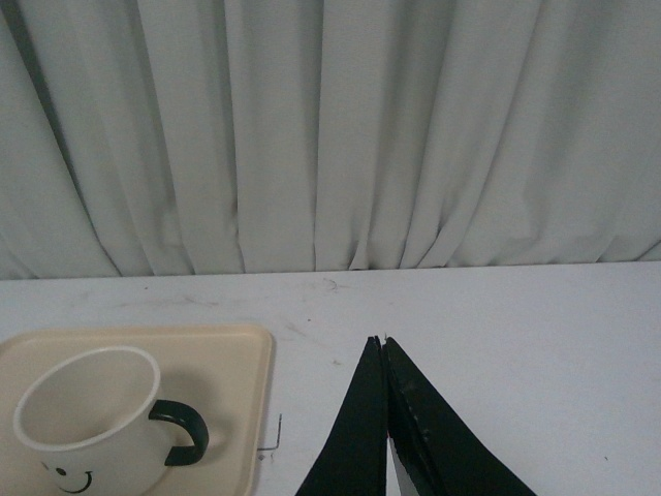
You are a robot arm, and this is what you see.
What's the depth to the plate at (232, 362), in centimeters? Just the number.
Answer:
44.3
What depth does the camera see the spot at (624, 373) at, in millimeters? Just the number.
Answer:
428
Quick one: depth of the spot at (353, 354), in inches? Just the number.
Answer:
17.7
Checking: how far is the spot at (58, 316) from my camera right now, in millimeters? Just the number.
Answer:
511
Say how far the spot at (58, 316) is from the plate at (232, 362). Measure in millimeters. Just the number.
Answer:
248
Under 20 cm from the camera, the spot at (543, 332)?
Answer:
No
